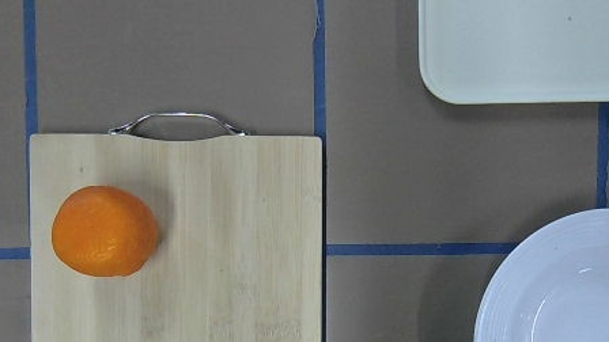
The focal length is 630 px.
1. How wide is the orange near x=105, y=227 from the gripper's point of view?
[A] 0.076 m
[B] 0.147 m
[A]
